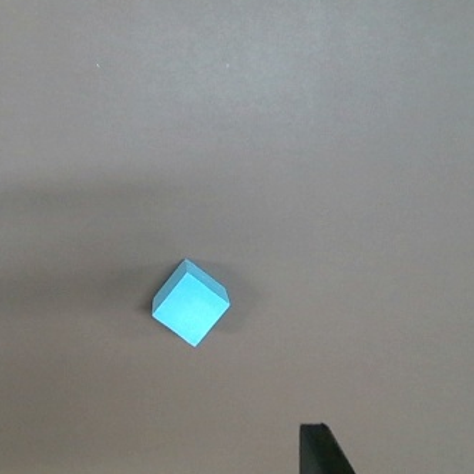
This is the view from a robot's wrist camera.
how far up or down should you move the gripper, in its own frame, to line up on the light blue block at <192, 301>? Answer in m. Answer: 0.060 m down
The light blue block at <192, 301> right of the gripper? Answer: yes
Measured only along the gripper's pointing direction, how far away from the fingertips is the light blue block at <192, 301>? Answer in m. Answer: about 0.407 m
